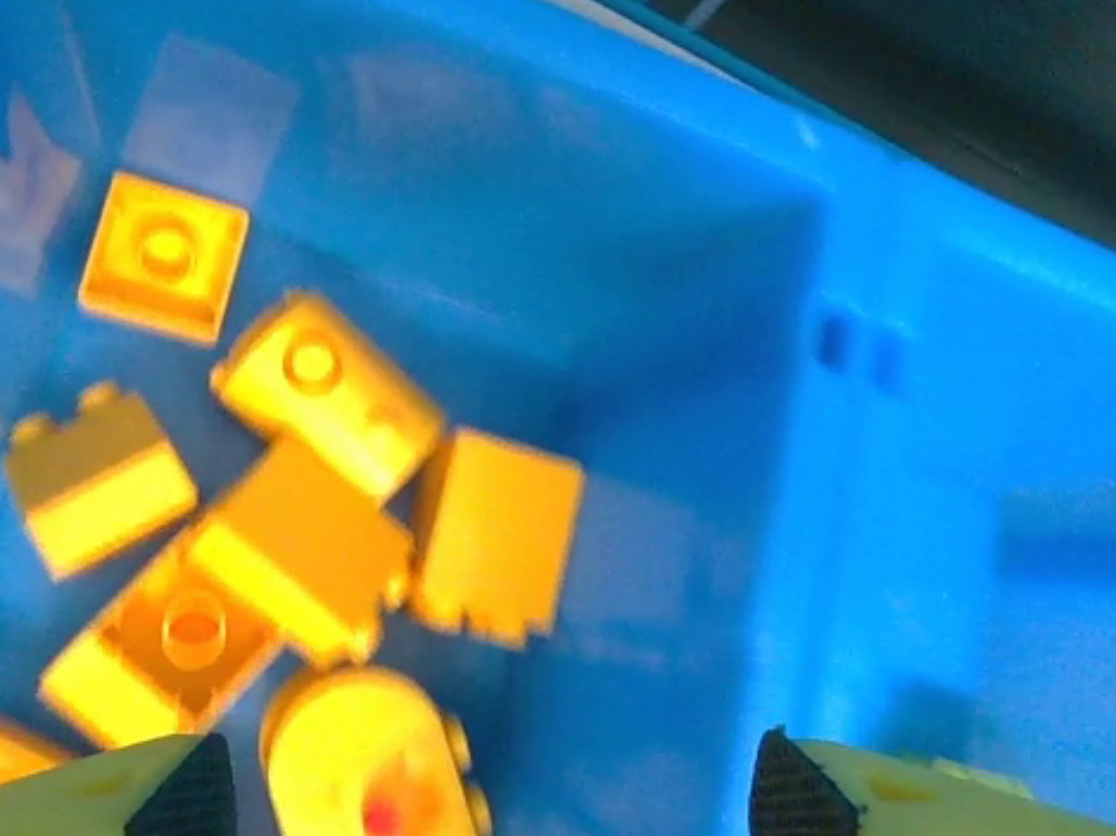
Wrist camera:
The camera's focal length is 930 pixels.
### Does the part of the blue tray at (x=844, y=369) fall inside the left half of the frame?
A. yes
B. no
B

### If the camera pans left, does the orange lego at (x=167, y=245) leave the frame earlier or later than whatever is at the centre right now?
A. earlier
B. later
B

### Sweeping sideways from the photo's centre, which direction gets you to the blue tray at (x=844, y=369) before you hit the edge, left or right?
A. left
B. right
B

